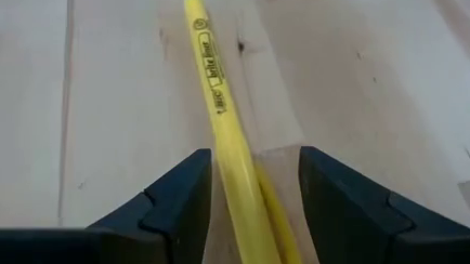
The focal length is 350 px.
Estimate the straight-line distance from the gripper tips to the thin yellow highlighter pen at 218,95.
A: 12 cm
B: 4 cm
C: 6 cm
B
